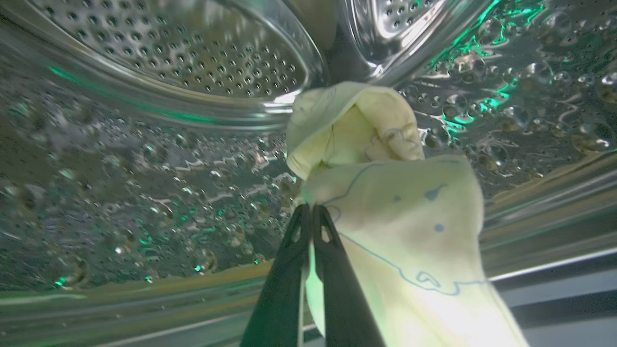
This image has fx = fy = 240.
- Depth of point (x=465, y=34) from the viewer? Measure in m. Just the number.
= 0.231
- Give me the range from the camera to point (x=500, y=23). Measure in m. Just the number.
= 0.207
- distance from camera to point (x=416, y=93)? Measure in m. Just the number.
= 0.270
